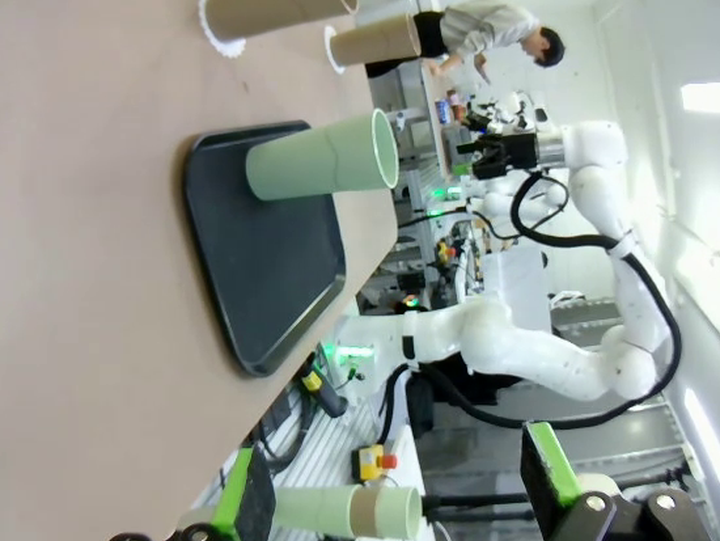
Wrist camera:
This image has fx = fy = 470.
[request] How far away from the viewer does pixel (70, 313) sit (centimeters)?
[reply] 28.9 cm
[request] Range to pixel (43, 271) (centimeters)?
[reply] 27.1 cm
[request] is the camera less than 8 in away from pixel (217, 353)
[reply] No
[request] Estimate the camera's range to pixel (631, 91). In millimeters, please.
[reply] 3750 mm
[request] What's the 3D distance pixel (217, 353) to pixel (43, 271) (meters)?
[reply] 0.207 m
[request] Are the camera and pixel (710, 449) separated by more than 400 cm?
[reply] No
